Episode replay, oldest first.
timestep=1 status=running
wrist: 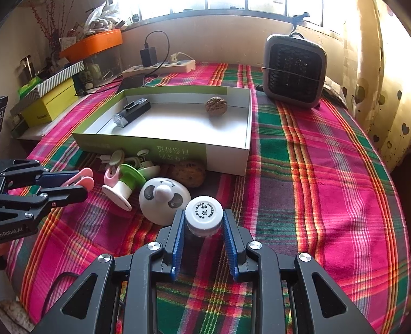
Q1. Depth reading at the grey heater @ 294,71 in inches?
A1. 9

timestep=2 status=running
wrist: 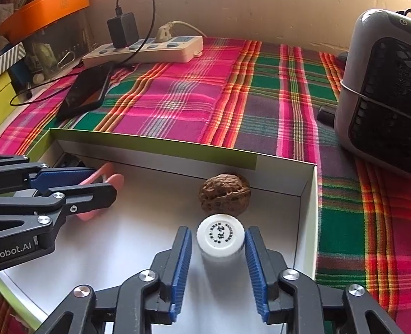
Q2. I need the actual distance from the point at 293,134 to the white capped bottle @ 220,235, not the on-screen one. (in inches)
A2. 5

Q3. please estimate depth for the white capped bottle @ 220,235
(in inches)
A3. 4

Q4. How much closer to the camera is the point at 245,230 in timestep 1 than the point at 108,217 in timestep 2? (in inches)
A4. 2

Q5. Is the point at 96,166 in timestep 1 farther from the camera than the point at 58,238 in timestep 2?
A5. Yes.

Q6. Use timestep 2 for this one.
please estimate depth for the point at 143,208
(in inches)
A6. 6

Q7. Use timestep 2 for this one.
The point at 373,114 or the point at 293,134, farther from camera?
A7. point at 293,134

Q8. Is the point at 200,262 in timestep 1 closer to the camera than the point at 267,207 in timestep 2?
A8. Yes.

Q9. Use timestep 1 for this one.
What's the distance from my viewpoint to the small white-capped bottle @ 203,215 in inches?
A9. 4

